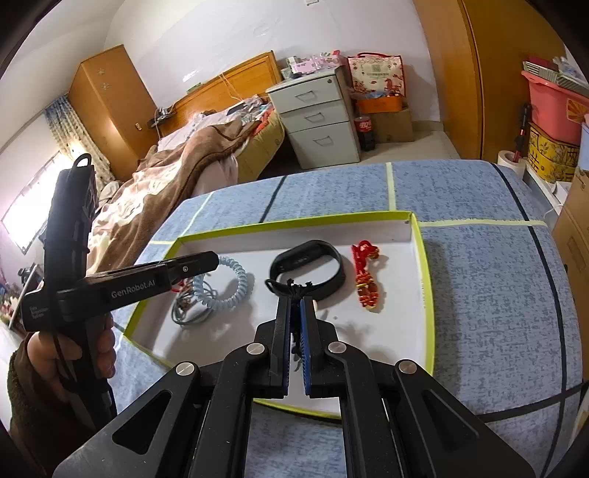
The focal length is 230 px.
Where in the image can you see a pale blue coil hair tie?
[239,285]

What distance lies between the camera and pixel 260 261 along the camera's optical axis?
23.3 cm

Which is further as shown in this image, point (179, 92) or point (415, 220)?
point (179, 92)

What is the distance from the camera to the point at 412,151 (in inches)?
45.71

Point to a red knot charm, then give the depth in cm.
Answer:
[366, 281], 15.9 cm

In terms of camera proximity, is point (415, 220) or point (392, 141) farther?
point (392, 141)

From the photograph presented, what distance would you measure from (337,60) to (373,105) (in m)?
0.367

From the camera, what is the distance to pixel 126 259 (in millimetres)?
522

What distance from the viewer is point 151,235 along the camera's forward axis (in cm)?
58.6

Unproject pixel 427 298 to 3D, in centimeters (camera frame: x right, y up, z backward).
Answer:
(8.2, -3.1, -11.8)

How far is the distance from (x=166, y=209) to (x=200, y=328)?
24.04 inches

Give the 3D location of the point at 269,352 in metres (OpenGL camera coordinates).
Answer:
(-0.009, -0.039, -0.077)

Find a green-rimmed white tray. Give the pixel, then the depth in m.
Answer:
[425,294], 0.122 m

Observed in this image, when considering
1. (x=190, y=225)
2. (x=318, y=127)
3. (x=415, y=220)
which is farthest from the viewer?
(x=318, y=127)

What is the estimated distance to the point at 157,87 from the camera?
1.581m

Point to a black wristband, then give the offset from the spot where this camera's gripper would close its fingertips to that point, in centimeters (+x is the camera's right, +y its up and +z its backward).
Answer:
(309, 267), offset (1.4, 1.9, -7.4)

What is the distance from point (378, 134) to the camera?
4.176 ft

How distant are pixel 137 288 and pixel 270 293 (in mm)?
116

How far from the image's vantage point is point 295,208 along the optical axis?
0.889ft

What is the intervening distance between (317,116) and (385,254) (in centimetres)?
116.5

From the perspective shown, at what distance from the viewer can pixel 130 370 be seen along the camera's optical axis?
0.615 feet
